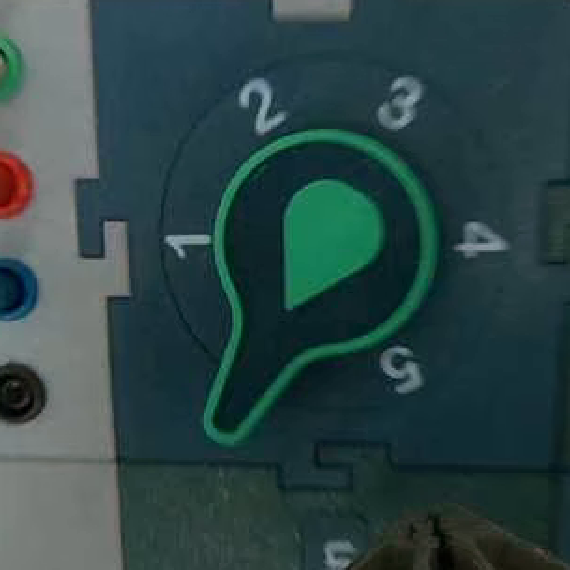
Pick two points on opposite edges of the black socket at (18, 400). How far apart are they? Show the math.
Real size ≈ 1.4 cm
Endpoints: (1, 366), (29, 422)
Size in the image = √((29 − 1)² + (422 − 366)²) = 63 px
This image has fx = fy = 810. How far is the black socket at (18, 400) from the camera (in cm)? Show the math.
Distance = focal length × real size / size in the image = 810 × 1.4 / 63 = 18.0 cm
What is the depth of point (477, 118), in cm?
16.5
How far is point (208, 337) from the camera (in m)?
0.18
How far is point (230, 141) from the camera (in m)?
0.17
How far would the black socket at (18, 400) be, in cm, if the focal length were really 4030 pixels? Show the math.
Distance = focal length × real size / size in the image = 4030 × 1.4 / 63 = 89.6 cm
